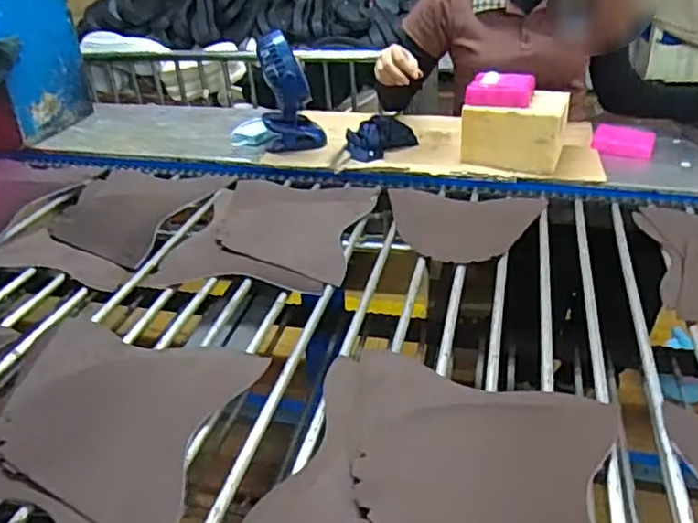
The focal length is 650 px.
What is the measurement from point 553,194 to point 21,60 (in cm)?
106.2

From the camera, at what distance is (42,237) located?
3.369 feet

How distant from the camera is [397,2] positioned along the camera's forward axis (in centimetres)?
204.7

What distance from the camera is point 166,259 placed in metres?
0.976

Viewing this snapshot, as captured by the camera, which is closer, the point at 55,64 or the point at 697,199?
the point at 697,199

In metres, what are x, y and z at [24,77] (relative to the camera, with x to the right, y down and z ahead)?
(-0.662, -0.375, 1.307)

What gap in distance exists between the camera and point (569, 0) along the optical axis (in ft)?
4.371

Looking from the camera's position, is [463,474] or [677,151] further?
[677,151]

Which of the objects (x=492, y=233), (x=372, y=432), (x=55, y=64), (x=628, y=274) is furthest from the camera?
(x=55, y=64)

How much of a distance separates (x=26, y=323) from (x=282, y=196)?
475mm

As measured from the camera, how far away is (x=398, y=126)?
1267 mm

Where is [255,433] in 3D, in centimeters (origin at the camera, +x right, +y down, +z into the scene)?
(-9.6, 17.7, 66.3)

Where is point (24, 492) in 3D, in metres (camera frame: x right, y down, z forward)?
(-0.305, 0.217, 0.602)

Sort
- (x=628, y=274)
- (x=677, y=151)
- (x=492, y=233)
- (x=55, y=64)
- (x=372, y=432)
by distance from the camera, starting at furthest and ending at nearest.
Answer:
(x=55, y=64), (x=677, y=151), (x=492, y=233), (x=628, y=274), (x=372, y=432)

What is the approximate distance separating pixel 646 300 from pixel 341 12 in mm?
1371

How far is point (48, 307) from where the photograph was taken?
88.3cm

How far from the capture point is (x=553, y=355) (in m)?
0.763

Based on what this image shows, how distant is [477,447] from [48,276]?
0.670 metres

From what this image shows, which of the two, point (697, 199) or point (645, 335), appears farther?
point (697, 199)

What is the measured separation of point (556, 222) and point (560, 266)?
140 millimetres

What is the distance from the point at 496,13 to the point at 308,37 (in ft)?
2.410

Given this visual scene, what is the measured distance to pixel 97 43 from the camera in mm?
1870

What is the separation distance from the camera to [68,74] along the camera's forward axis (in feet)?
4.702
